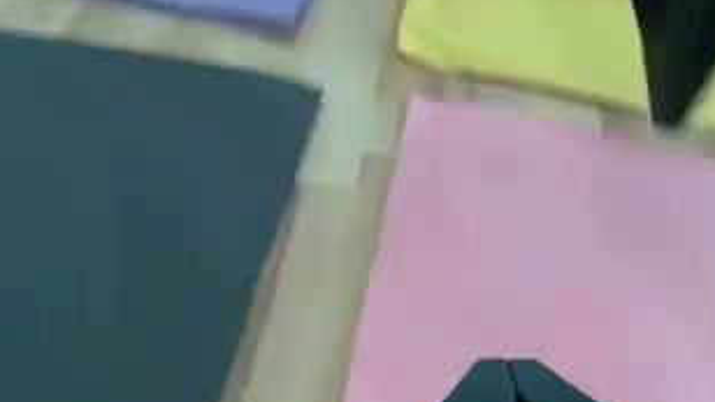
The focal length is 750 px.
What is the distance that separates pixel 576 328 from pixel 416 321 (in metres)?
0.068

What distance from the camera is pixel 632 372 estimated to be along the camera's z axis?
285 mm

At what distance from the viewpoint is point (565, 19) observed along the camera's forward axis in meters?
0.535

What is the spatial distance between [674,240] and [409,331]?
0.494 feet

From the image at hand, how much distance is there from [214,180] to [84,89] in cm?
9.4

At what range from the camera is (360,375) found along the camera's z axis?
0.273m

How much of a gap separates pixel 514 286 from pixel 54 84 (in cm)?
24.7

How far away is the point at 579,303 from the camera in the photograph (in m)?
0.313

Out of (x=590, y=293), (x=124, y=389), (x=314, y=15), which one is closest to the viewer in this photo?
(x=124, y=389)

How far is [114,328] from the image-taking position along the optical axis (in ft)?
0.920

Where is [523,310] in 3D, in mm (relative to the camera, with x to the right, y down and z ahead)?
(70, 46, 306)

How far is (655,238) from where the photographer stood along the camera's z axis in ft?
1.157

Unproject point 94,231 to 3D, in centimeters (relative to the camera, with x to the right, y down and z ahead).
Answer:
(-10.5, 1.3, 31.9)

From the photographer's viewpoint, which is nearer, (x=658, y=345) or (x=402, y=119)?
(x=658, y=345)

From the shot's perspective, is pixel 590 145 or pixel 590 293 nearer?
pixel 590 293

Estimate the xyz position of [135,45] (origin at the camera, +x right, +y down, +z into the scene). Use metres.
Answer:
(-0.119, -0.084, 0.437)

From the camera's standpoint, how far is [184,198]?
0.340 m

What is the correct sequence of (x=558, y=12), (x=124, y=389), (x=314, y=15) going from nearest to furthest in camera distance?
(x=124, y=389) < (x=314, y=15) < (x=558, y=12)

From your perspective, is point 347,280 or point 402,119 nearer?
point 347,280

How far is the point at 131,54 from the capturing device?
16.78 inches

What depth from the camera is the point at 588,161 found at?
397 mm

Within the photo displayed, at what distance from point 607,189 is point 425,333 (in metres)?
0.147

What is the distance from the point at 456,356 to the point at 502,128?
16.8 centimetres
